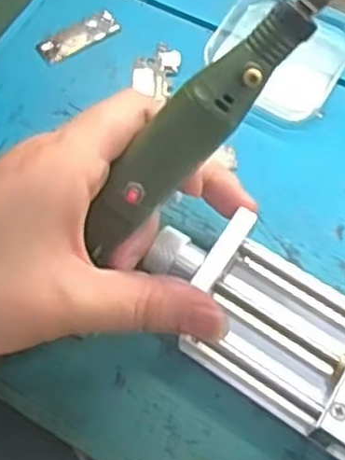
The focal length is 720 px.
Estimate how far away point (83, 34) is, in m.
0.371
